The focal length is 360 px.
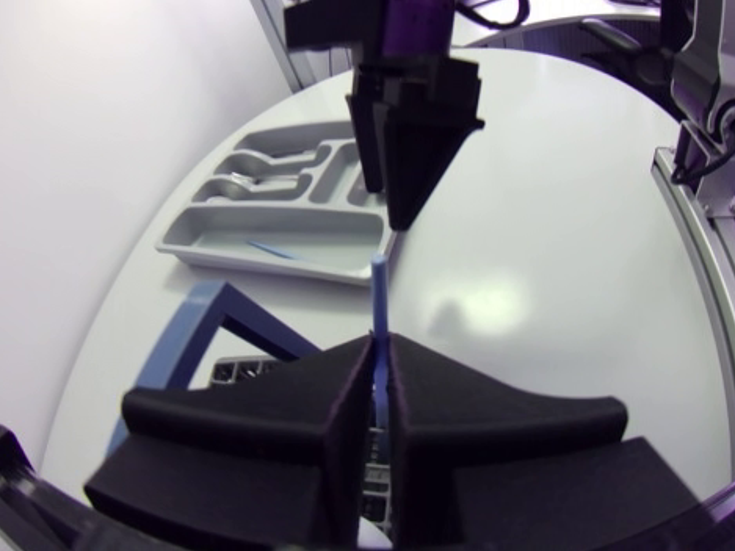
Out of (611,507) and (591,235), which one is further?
(591,235)

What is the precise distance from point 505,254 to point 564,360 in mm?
125

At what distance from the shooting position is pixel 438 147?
0.584ft

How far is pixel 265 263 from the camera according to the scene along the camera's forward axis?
371 millimetres

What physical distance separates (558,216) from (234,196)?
0.472m

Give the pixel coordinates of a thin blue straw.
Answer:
[380, 307]

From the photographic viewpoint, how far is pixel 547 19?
2.404 feet

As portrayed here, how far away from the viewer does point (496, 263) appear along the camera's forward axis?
0.329 m

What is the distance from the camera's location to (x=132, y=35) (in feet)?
1.744

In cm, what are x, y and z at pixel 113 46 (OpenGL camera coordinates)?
(-56.0, 47.3, -49.5)

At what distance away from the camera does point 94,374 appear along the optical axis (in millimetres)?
431

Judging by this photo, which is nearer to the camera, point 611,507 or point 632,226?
point 611,507

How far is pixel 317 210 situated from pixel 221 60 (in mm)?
774

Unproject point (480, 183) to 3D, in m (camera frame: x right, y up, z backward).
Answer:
(0.135, 0.109, -0.401)

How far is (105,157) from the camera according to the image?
545mm

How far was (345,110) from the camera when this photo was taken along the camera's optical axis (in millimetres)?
645

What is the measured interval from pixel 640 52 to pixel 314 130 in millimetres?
858

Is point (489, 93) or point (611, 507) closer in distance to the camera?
point (611, 507)
